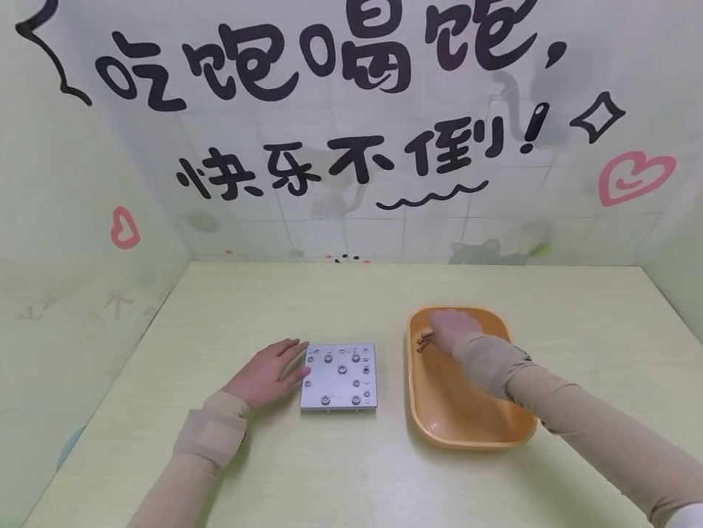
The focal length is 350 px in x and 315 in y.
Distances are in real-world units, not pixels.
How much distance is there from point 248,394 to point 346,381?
144mm

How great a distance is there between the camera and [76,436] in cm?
53.9

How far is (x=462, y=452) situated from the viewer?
0.488 m

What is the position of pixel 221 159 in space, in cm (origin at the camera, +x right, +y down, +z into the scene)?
(-22.3, -19.7, 60.2)

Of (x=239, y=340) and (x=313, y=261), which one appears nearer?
(x=239, y=340)

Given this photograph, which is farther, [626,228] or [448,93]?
[626,228]

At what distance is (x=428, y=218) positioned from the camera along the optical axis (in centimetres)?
68.8

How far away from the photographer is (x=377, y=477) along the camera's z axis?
18.78 inches

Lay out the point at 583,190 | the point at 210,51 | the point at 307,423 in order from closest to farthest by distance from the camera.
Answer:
1. the point at 210,51
2. the point at 307,423
3. the point at 583,190

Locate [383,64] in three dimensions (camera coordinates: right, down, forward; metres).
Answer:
(0.043, -0.300, 0.475)

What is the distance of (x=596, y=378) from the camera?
55.5 cm

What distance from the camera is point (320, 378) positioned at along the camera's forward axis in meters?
0.545

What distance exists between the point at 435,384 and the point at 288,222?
1.437 feet

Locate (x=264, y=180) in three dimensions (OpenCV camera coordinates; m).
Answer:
(-0.157, -0.167, 0.632)

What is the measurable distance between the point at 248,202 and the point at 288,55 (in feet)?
0.962

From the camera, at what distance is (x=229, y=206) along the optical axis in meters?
0.688

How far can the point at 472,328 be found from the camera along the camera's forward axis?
1.615 feet

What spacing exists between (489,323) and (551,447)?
20.5 centimetres

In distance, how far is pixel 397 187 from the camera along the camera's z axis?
632 mm

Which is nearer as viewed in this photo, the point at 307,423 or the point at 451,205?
the point at 307,423

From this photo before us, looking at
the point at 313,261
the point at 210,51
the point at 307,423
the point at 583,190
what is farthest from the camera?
the point at 313,261

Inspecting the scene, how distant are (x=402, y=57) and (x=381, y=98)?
0.207 ft

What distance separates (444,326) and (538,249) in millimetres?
370
